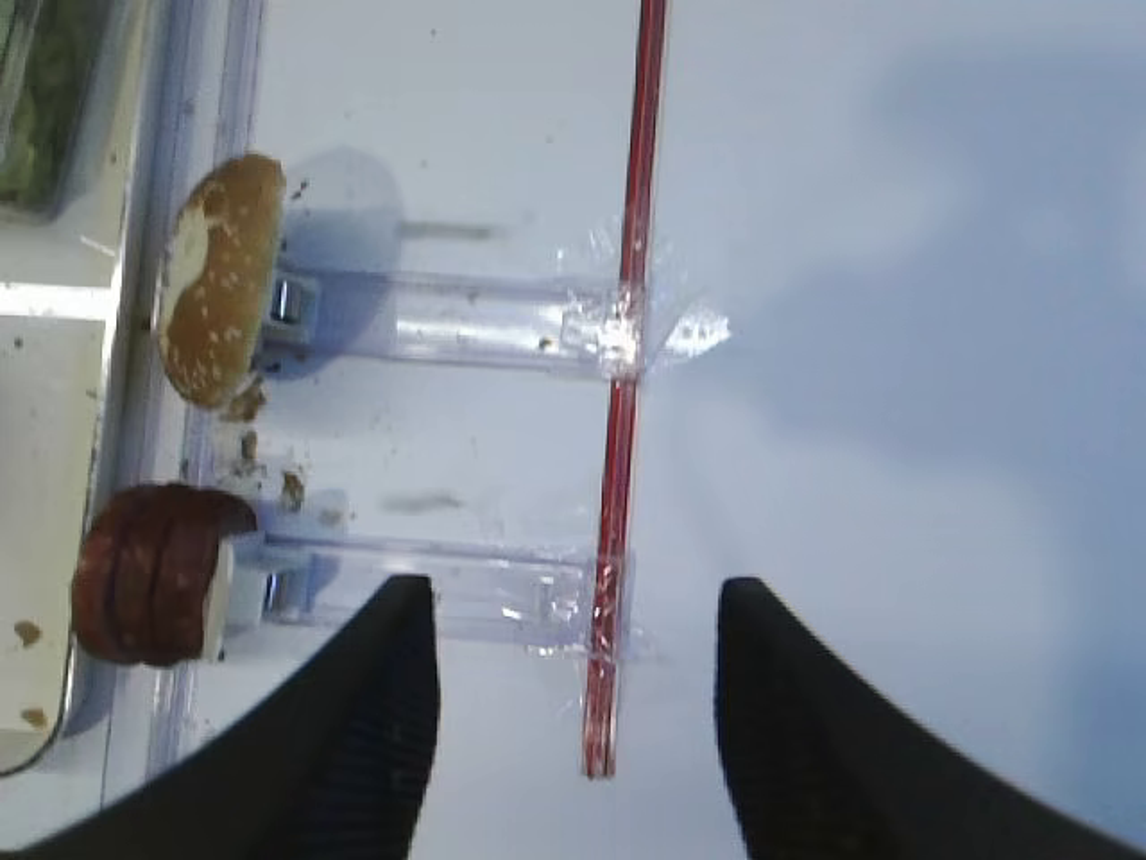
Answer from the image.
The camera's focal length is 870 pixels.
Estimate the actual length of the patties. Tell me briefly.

My estimate is 6.2 cm.

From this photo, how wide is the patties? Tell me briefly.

Maybe 4.1 cm.

